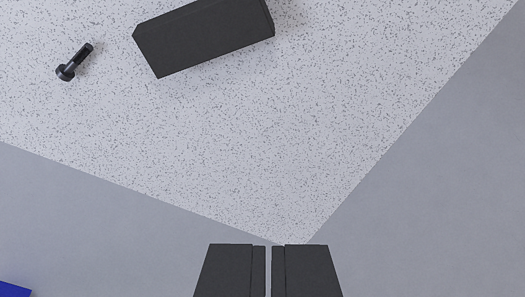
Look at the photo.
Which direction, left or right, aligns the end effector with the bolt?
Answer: Left
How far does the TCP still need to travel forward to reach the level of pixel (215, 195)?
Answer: Approx. 34.5 cm
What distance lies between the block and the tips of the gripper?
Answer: Approx. 29.7 cm
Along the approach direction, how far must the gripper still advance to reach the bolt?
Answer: Approx. 30.8 cm
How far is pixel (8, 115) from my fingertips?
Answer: Approx. 42.3 cm
